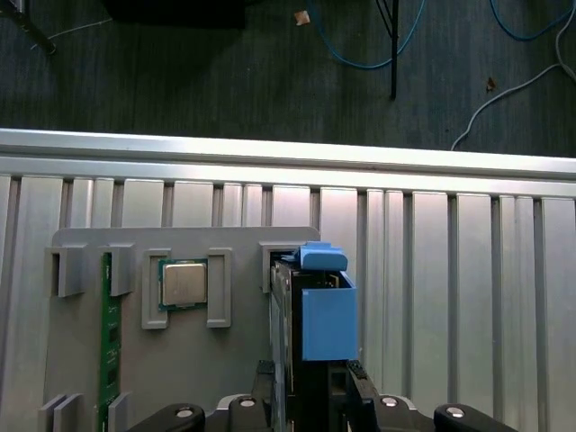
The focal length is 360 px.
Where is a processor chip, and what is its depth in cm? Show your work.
Position in the image: (183, 276)
Opposite edges: (183, 260), (183, 307)
Size in the image = 307 - 260 = 47 px
Actual size ≈ 3.5 cm
Depth = focal length × actual size / size in the image = 360 × 3.5 / 47 = 26.8 cm
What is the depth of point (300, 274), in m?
0.141
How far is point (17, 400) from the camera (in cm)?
26.2
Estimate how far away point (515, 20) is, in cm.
124.4
